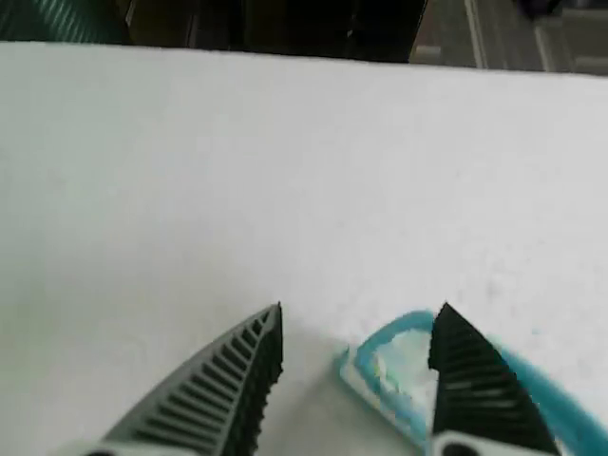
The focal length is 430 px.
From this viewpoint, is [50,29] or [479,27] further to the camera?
[479,27]

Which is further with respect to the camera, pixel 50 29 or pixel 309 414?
pixel 50 29

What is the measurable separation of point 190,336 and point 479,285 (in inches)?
9.16

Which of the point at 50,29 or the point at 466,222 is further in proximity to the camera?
the point at 50,29

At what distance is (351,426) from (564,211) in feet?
0.840

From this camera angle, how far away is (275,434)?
0.298 metres

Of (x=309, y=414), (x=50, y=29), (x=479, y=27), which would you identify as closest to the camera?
(x=309, y=414)

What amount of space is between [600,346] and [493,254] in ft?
0.335

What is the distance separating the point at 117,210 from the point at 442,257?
28.4 centimetres

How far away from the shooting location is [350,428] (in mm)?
300

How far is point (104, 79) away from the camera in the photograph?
436 millimetres

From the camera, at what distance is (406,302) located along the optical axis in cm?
34.1

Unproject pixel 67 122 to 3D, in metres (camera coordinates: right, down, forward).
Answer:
(-0.227, -0.101, 0.416)

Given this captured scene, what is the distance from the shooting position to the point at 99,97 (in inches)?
16.84

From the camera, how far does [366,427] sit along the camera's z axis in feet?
0.984

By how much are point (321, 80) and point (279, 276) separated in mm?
211

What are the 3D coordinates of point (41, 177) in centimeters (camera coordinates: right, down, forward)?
(-23.8, -4.5, 39.2)

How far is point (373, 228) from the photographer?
371 millimetres

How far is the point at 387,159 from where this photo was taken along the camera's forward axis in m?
0.398

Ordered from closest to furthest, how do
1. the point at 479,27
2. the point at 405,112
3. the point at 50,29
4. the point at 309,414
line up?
the point at 309,414
the point at 405,112
the point at 50,29
the point at 479,27

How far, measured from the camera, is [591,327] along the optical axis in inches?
13.10

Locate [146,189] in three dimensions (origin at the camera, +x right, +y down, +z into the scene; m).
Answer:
(-0.141, -0.034, 0.388)

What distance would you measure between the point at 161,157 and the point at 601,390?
408 mm
